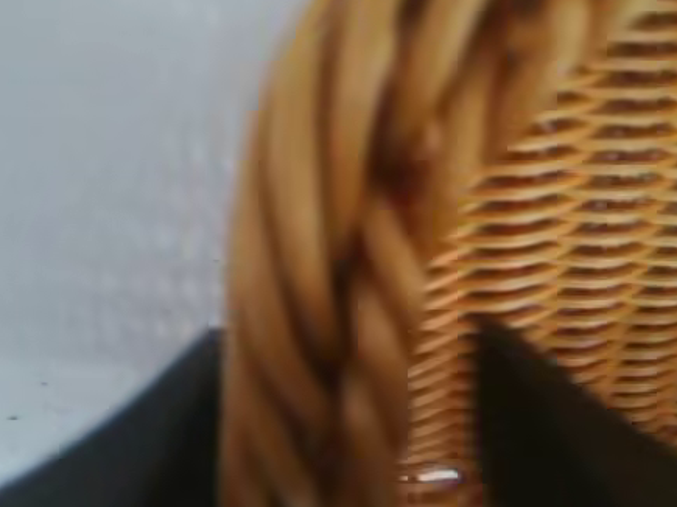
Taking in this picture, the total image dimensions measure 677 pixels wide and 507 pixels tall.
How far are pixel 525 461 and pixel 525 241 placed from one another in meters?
0.072

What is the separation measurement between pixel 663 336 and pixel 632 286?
0.058ft

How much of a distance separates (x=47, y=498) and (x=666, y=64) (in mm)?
130

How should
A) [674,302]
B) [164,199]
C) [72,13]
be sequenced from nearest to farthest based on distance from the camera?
1. [72,13]
2. [164,199]
3. [674,302]

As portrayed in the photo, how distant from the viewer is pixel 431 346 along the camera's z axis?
0.170 metres

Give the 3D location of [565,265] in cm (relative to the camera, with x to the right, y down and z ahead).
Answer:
(4.7, 0.2, 16.7)

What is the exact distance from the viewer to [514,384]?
3.88 inches

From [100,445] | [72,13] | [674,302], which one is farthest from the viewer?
[674,302]

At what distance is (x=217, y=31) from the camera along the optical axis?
0.136 metres

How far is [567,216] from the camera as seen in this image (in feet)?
0.527

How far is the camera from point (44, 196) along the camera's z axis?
144 mm

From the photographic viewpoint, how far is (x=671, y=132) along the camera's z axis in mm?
158

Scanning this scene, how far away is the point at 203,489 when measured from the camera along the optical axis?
9.8cm

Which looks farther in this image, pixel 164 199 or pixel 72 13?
pixel 164 199

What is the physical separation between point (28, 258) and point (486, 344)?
0.282 ft

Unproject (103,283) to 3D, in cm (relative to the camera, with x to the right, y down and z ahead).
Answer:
(-4.5, 0.6, 15.6)

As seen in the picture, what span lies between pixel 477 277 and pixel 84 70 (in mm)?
84

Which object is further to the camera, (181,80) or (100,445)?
(181,80)

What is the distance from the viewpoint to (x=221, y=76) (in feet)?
0.461

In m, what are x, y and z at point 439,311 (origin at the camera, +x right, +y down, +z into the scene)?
(0.021, 0.012, 0.165)

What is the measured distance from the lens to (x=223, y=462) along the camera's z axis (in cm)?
10.4

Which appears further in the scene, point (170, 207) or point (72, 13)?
point (170, 207)

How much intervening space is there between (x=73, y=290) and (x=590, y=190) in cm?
10.2
